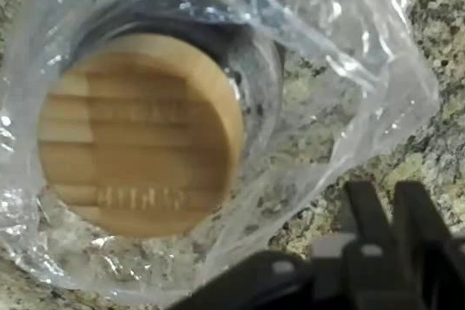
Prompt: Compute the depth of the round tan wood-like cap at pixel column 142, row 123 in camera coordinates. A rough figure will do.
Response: Approximately 15 cm.

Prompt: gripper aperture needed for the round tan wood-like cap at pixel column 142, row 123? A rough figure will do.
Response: I'd put it at 5 cm.

